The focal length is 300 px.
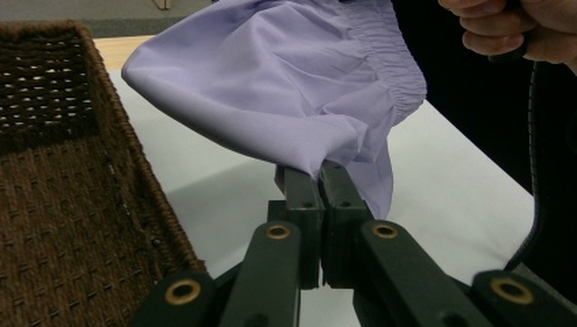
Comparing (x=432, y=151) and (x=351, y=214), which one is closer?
(x=351, y=214)

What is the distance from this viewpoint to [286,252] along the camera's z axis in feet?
0.22

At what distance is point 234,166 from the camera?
368 mm

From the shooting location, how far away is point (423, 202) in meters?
0.44

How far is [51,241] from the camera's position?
0.25m

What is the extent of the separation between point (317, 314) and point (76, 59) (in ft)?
1.09

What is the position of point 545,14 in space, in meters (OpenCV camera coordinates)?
(0.167, -0.097, 0.191)

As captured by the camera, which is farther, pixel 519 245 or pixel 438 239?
pixel 519 245

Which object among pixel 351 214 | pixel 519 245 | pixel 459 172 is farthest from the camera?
pixel 459 172

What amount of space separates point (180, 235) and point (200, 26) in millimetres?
135

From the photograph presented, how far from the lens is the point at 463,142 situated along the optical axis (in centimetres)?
57.6

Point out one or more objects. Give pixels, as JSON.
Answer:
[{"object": "spread cloth", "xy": [272, 75]}]

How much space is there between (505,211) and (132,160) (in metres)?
0.56

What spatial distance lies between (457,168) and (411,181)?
0.12 m

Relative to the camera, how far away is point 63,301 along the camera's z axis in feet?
0.75

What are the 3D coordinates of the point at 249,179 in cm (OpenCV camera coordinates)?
(-4.8, 1.9, 36.6)

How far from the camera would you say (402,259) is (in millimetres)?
63

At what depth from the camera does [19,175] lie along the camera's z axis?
10.72 inches
